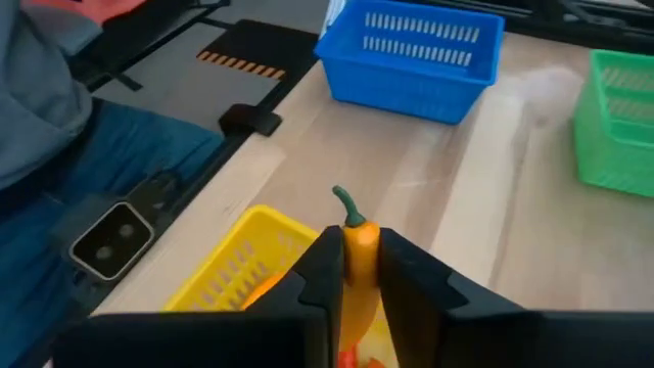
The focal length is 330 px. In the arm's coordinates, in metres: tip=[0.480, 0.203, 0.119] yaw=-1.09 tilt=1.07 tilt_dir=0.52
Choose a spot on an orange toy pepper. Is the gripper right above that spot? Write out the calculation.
Orange toy pepper: pixel (360, 243)
Going straight down, the gripper lands at: (360, 242)
Offset right in the image ≈ 0.000 m
Offset up in the image ≈ -0.007 m
Image right, in the arm's axes = (cos(yaw), sin(yaw)) = (cos(-1.09), sin(-1.09)) = (0.462, -0.887)
Image up, in the arm's axes = (-sin(yaw), cos(yaw)) = (0.887, 0.462)
Move = offset right · image right + offset up · image up = 0.000 · (0.462, -0.887) + (-0.007) · (0.887, 0.462) = (-0.006, -0.003) m
Target = tip + move = (0.480, 0.203) + (-0.006, -0.003) = (0.474, 0.200) m
Length of the move = √((-0.006)² + (-0.003)²) = 0.007 m
Lined up (within 0.02 m)? 0.007 < 0.02, so yes
